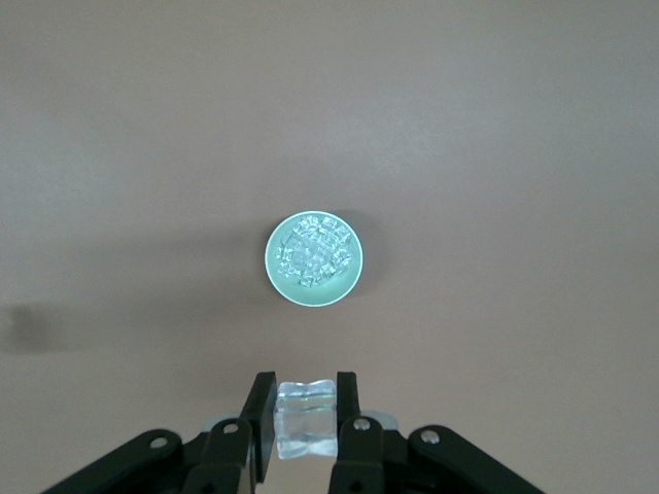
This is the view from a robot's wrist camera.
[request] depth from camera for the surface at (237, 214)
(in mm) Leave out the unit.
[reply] 588
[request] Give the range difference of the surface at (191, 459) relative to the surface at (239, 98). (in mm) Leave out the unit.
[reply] -447
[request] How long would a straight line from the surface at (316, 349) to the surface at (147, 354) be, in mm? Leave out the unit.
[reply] 267
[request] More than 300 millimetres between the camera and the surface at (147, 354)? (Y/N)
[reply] Y
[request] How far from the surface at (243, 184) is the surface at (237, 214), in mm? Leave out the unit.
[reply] 45
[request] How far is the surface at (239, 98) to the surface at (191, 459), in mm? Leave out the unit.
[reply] 530
